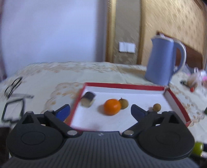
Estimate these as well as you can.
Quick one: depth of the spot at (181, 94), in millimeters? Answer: Somewhere near 333 millimeters.
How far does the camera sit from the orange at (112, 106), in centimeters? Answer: It's roughly 22.9 centimeters from the lens.
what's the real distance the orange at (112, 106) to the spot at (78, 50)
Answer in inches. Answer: Estimated: 31.1 inches.
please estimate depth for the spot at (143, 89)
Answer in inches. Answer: The depth is 12.8 inches.
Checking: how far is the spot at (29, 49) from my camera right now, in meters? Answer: Close to 0.746 meters.
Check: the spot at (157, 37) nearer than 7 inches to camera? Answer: no
